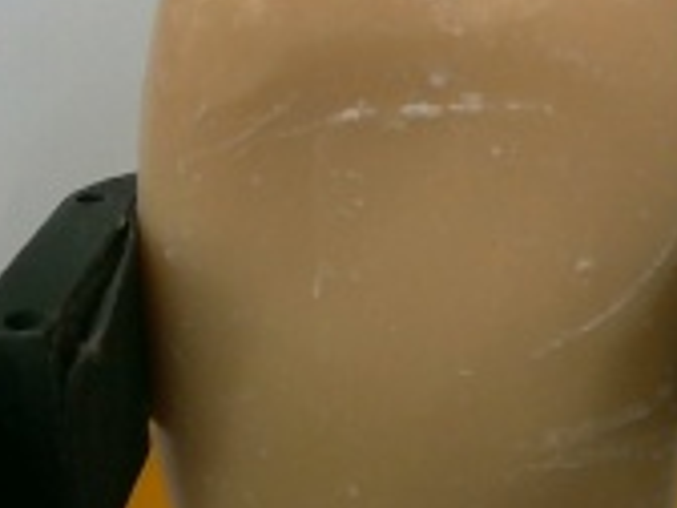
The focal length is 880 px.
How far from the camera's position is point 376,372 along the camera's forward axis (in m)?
0.08

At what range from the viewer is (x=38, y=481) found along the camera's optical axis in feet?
0.24

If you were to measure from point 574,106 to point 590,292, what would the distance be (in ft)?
0.06

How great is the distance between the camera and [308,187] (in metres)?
0.08

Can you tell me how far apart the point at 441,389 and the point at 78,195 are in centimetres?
4.6

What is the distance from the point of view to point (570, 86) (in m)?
0.07

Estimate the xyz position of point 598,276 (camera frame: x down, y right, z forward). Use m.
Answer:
(0.002, 0.023, 0.079)

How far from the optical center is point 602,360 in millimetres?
81

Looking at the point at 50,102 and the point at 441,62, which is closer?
the point at 441,62

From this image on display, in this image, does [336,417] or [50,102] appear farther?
[50,102]

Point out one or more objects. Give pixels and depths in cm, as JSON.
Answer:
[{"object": "tan rounded block", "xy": [421, 247], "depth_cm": 7.6}]

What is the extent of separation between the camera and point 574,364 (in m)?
0.08

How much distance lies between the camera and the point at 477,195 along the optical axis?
7.5 centimetres

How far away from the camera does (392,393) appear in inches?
3.11

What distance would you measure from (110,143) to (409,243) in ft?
0.42

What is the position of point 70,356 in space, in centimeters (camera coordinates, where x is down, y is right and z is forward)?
(0.8, -2.2, 7.4)
